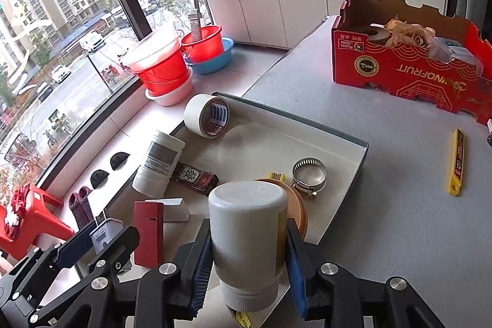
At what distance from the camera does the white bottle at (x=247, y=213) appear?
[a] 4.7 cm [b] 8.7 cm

b

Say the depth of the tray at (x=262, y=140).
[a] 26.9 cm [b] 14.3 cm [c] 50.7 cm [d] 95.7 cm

a

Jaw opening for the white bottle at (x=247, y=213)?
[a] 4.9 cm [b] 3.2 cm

b

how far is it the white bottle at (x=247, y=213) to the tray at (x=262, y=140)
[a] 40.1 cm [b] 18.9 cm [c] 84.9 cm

b

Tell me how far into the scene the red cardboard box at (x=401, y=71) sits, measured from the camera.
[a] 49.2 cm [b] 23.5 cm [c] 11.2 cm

b

